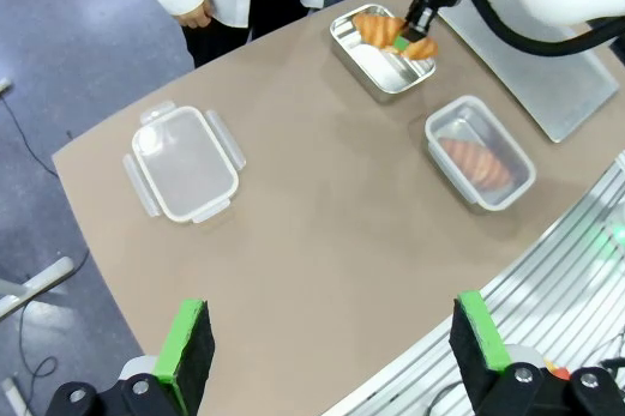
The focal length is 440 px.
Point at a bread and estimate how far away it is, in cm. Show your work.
Position in the image: (478, 162)
Opposite edges: (453, 139), (501, 187)
Span in pixels = √((501 - 453)² + (187 - 139)²) = 68 px
Physical span ≈ 12.0 cm
Depth = focal length × physical span / span in pixels = 440 × 12.0 / 68 = 77.6 cm
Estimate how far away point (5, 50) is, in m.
1.702
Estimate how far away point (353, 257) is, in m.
0.661
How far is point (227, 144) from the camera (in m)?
0.699
